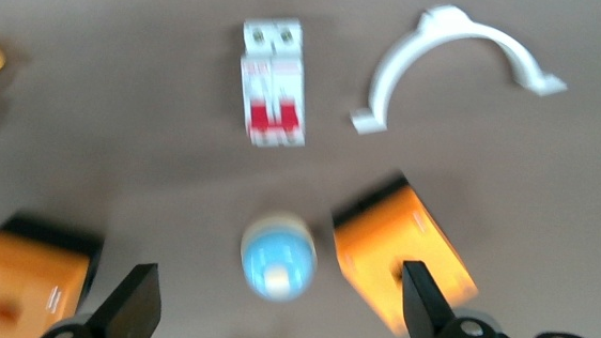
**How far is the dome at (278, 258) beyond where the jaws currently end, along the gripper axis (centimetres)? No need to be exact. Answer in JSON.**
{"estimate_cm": 15}

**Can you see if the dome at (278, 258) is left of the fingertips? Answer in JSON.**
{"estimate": true}

